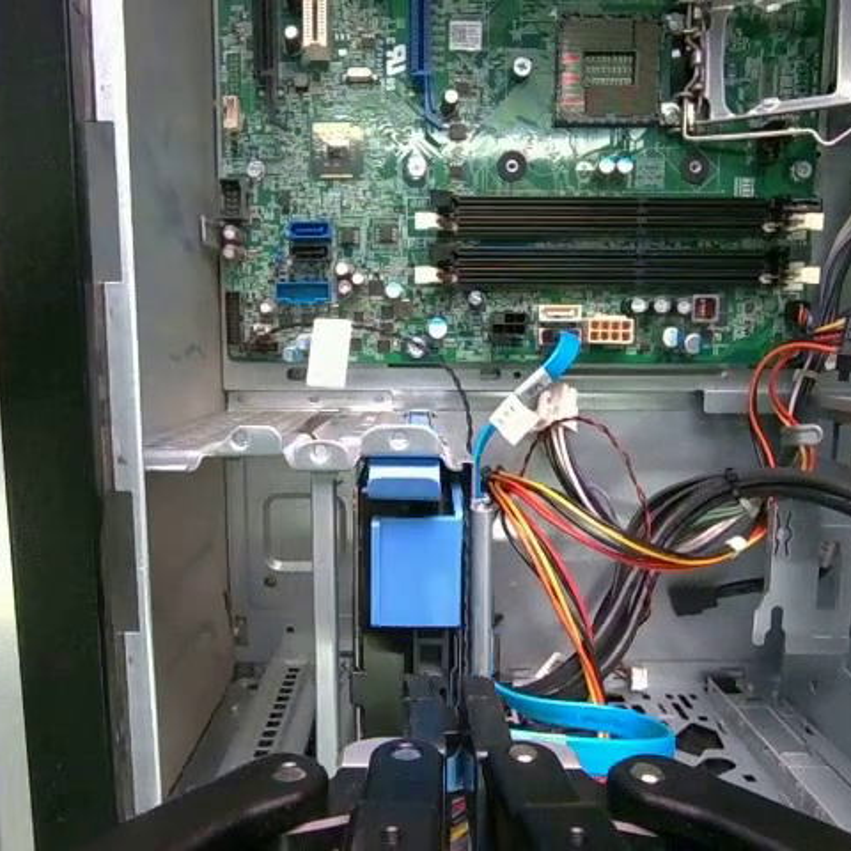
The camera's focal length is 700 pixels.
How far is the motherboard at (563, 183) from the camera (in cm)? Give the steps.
Actual size ≈ 24.5 cm
Edges: (220, 183), (812, 183)
Apparent size = 812 − 220 = 592 px
Depth = focal length × actual size / apparent size = 700 × 24.5 / 592 = 29.0 cm
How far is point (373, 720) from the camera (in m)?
0.173
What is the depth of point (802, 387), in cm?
28.4
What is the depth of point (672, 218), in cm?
28.6
